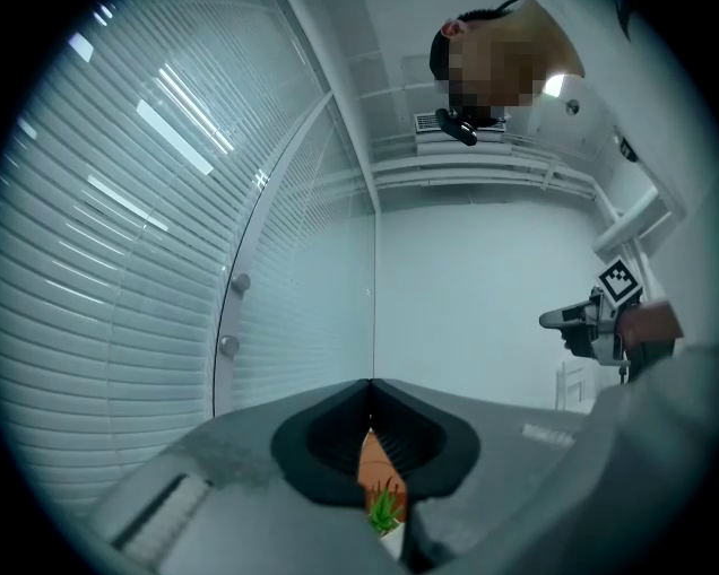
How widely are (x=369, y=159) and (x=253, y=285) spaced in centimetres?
174.8

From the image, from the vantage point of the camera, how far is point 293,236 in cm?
47.7

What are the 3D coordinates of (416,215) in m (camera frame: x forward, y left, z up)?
(1.742, -0.626, 0.798)

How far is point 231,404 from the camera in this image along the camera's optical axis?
215 millimetres

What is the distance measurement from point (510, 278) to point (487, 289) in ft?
0.871

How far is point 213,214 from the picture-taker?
0.790 feet

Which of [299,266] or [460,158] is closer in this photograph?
[299,266]

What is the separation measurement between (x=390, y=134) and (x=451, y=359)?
2.366m

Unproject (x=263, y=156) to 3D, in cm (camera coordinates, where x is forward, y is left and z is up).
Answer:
(34.1, 24.5, 33.8)

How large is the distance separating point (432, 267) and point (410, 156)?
3.833 feet

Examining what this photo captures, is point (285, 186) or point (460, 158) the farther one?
point (460, 158)

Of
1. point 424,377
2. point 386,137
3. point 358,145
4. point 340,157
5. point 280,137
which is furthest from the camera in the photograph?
point 386,137

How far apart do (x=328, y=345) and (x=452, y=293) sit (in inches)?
43.33

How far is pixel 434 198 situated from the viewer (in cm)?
180.7

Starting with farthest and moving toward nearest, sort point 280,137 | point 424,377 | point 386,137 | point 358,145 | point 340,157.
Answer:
point 386,137, point 358,145, point 424,377, point 340,157, point 280,137

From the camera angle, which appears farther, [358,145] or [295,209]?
[358,145]

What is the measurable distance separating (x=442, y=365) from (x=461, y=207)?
5.486ft

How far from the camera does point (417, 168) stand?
4.996ft

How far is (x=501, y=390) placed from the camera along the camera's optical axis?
866mm

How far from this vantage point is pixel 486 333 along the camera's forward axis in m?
1.062

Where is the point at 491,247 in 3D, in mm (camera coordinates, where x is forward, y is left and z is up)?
(1348, -1236, 375)

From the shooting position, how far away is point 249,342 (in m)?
0.307

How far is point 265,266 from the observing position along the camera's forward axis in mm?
371
